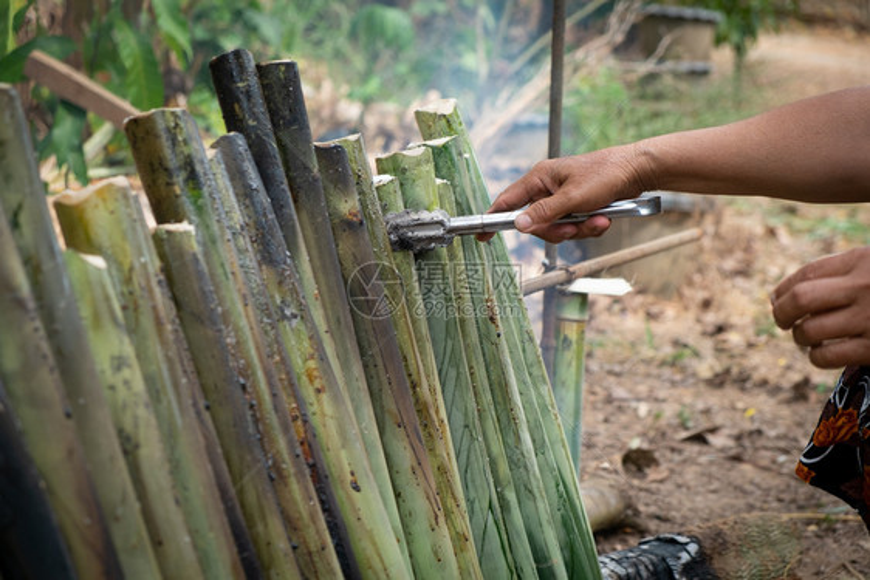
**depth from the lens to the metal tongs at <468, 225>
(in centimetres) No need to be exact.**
Approx. 118 cm.

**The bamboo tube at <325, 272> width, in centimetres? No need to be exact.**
Approx. 4 cm.

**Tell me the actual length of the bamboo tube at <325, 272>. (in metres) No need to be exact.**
Approx. 0.44 m.

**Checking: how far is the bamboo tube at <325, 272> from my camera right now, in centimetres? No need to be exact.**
Approx. 110 cm.

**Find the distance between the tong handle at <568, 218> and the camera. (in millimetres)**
Approx. 1266 mm.

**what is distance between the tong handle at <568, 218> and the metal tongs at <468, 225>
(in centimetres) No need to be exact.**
Approx. 14 cm.

